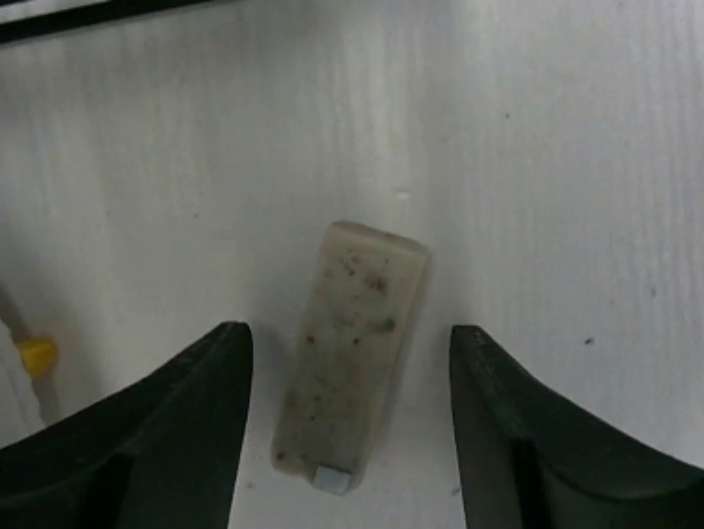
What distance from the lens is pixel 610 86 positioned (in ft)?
0.45

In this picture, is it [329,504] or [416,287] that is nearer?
[416,287]

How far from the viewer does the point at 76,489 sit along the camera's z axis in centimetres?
6.9

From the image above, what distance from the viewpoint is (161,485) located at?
0.09 metres

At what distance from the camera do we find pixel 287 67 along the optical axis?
14.7 cm

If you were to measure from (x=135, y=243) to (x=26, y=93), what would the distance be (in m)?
0.04

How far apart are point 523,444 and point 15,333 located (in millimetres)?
128

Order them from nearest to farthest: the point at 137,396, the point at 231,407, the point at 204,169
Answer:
the point at 137,396, the point at 231,407, the point at 204,169

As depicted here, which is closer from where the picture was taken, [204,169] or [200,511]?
[200,511]

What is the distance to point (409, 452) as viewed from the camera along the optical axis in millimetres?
160

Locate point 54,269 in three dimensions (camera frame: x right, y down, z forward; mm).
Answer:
(-67, 1, 164)

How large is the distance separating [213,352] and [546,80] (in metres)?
0.08

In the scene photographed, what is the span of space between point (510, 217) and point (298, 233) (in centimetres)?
4.4

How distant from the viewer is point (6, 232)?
0.16 m

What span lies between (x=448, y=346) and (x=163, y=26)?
0.09 m

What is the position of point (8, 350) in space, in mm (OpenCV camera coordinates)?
(-66, 17, 141)

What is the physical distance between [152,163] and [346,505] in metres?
0.09

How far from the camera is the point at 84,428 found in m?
0.09

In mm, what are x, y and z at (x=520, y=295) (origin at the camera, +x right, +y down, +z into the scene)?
(35, 6, 149)

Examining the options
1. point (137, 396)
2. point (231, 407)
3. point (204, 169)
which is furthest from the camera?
point (204, 169)

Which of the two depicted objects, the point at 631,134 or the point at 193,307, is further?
the point at 193,307

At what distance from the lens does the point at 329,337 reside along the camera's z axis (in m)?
0.15

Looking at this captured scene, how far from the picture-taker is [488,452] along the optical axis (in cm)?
10.1
